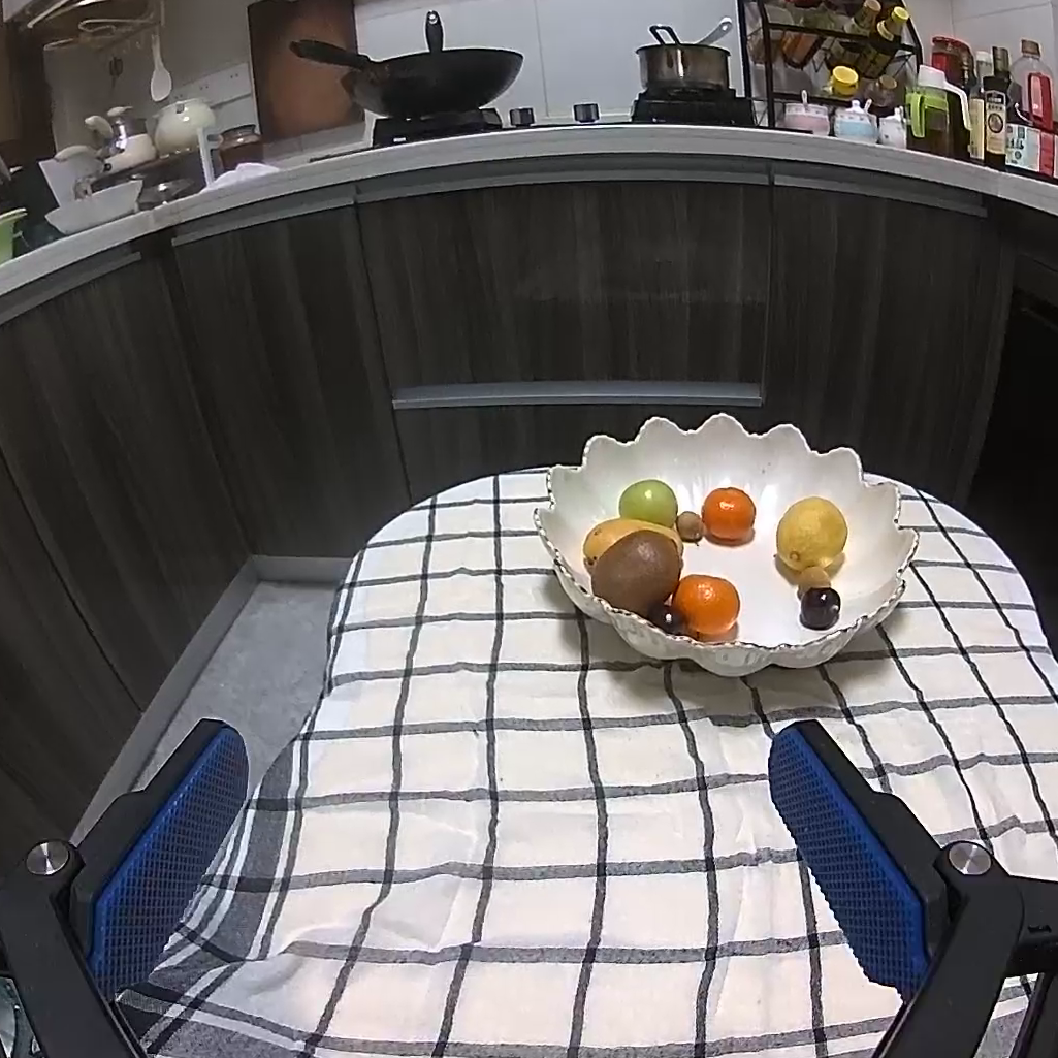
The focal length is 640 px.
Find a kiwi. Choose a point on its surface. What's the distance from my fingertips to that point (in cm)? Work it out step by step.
Where the fingertips would meet: pixel (507, 709), depth ≈ 13.1 cm
Kiwi: pixel (638, 572), depth ≈ 40.5 cm
Ahead = object depth - fingertip depth = 40.5 - 13.1 = 27.4 cm
Right of the fingertips ≈ 8.4 cm
Down from the fingertips ≈ -1.6 cm
Distance = √(ahead² + right² + down²) = √(27.4² + 8.4² + (-1.6)²) = 28.7 cm
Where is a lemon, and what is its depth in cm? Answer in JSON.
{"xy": [810, 539], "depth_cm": 43.2}
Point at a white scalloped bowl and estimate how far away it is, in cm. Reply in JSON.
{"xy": [775, 465], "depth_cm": 53.4}
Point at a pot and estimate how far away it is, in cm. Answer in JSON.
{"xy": [672, 64], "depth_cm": 81.3}
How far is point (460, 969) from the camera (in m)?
0.257
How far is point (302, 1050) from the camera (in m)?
0.218
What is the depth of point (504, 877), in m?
0.301
